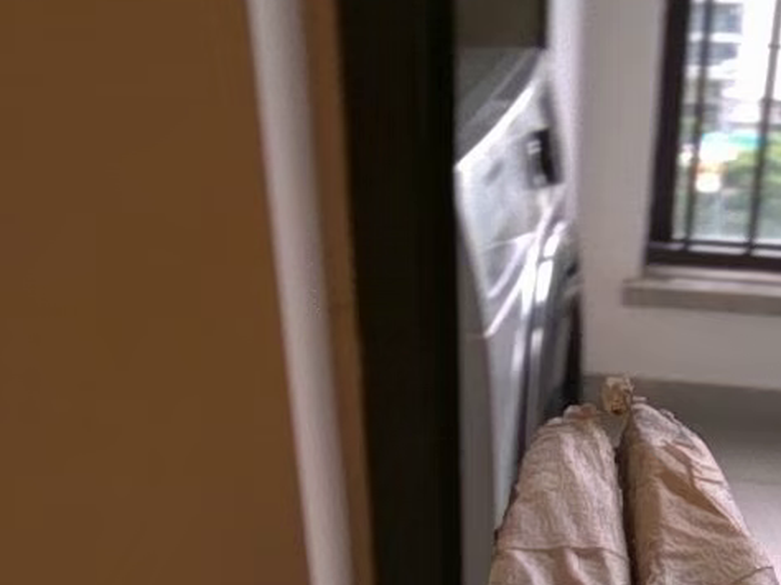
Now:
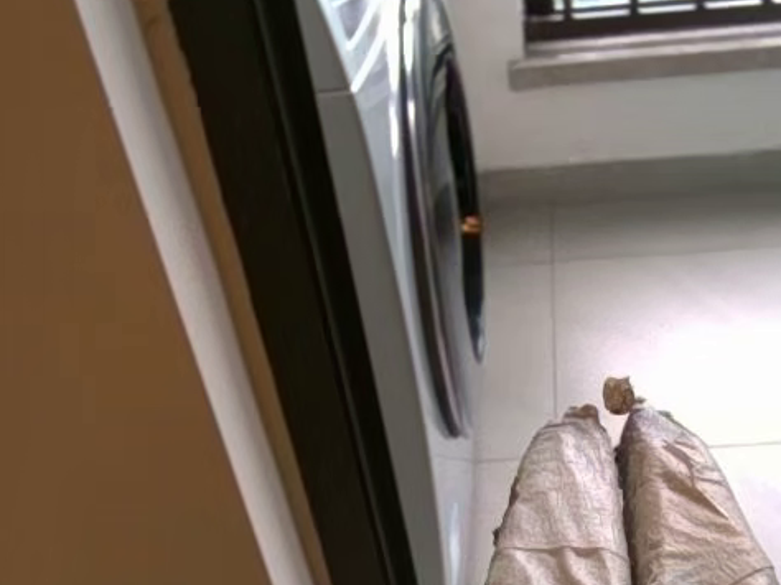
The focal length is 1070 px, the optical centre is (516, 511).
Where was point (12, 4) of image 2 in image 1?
[231, 297]
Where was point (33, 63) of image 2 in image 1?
[237, 345]
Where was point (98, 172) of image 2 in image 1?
[269, 438]
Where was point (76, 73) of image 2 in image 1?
[272, 359]
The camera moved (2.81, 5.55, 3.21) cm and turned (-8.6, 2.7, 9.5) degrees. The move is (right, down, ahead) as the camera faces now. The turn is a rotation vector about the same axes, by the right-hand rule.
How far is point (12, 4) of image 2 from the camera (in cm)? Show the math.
Same point in image 1: (231, 297)
Lens distortion: too large to triangulate
Depth ≈ 38.9 cm
